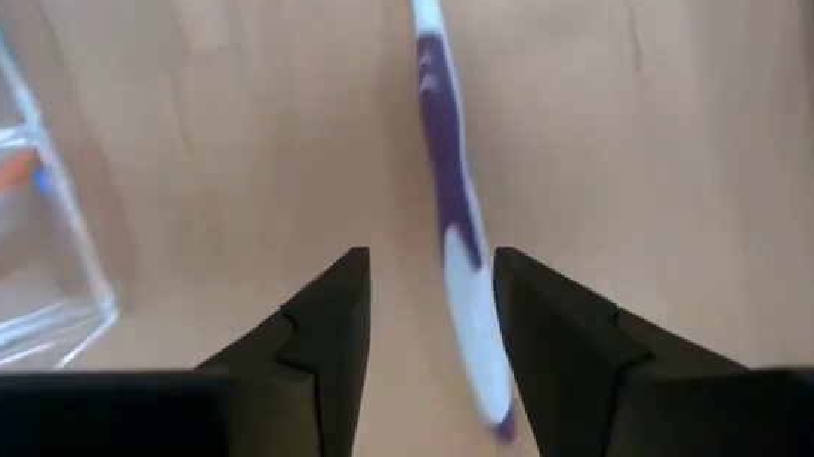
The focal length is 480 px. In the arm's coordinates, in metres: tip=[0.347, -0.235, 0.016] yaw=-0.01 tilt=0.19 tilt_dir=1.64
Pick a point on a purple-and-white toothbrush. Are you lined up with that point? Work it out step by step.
Purple-and-white toothbrush: pixel (438, 178)
Where the gripper would land: (433, 239)
Offset right in the picture ≈ 0.002 m
Offset up in the picture ≈ 0.017 m
Picture right, in the arm's axes = (cos(yaw), sin(yaw)) = (cos(-0.01), sin(-0.01)) = (1.000, -0.010)
Picture up, in the arm's axes = (-sin(yaw), cos(yaw)) = (0.010, 1.000)
Move = offset right * picture right + offset up * picture up = 0.002 * (1.000, -0.010) + 0.017 * (0.010, 1.000) = (0.002, 0.017) m
New position = tip + move = (0.347, -0.235) + (0.002, 0.017) = (0.349, -0.218) m
Distance to move = sqrt(0.002^2 + 0.017^2) = 0.017 m
Lined up (within 0.02 m)? 0.017 < 0.02, so yes
